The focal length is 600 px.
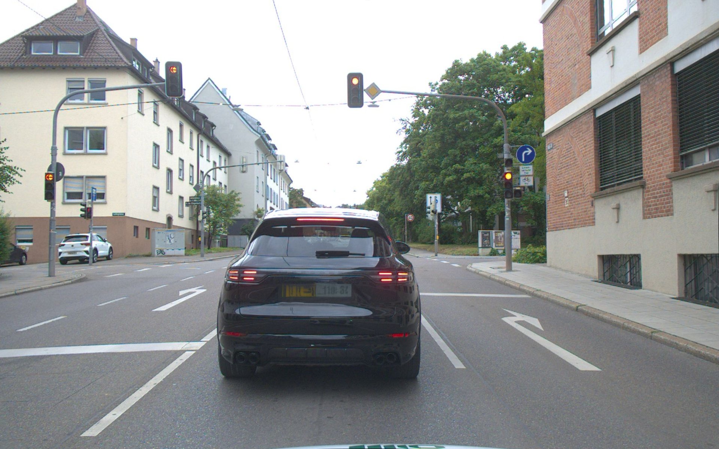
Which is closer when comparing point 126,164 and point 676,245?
point 676,245

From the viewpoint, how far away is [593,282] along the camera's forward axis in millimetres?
15117

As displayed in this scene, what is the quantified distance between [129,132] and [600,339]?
34.5 m

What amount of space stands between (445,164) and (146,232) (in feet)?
68.2

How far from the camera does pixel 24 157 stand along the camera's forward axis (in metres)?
36.8

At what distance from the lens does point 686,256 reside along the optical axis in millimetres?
11990

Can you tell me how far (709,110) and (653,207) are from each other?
8.26 ft

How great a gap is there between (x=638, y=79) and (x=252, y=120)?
60467 mm

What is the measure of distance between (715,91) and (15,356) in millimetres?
12018

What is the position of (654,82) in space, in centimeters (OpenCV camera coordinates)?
(624, -286, 1307)

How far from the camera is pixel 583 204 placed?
1702cm

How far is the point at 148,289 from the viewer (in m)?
15.9

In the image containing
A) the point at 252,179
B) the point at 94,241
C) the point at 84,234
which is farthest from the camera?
the point at 252,179

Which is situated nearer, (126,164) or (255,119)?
(126,164)

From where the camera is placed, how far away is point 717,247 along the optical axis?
1081 centimetres

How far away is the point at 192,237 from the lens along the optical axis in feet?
146

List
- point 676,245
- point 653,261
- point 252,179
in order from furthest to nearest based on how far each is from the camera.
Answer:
point 252,179
point 653,261
point 676,245

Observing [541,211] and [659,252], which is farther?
[541,211]

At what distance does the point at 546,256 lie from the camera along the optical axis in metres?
22.7

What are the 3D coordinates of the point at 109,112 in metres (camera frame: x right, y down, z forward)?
(-15.67, -6.32, 37.10)

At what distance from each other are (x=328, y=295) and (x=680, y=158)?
32.2 feet

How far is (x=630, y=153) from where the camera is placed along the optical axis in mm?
14504

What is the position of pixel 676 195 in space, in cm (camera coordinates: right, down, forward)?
(626, -49, 1218)
